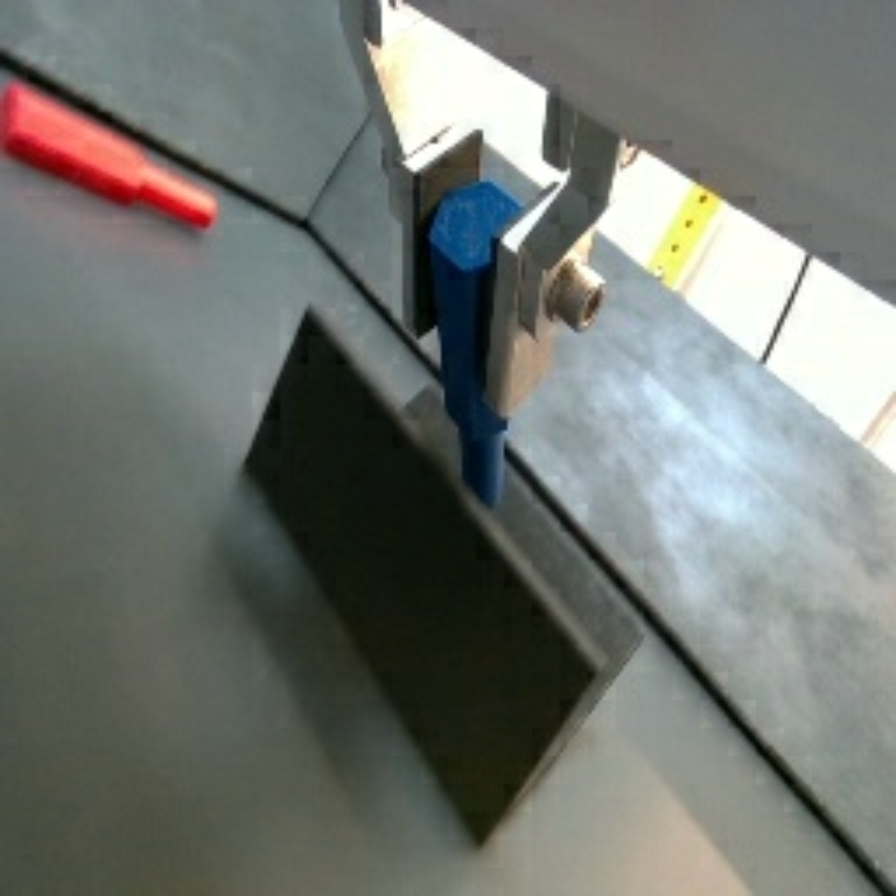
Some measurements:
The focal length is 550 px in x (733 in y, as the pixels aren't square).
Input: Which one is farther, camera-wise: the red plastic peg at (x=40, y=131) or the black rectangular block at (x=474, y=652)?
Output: red plastic peg
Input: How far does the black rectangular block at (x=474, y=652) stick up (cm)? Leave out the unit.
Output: 4.8
